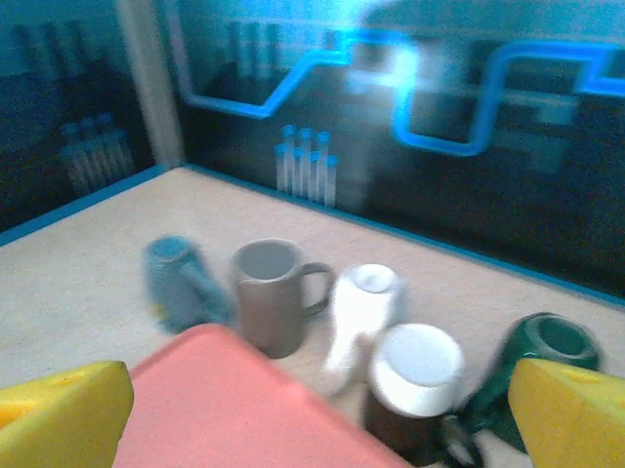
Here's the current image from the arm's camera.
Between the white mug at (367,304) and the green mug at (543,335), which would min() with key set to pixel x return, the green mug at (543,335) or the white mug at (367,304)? the white mug
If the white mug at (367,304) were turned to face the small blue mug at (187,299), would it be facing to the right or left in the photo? left
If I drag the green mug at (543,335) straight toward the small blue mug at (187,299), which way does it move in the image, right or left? left
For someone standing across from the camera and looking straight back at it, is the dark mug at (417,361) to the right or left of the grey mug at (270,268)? left
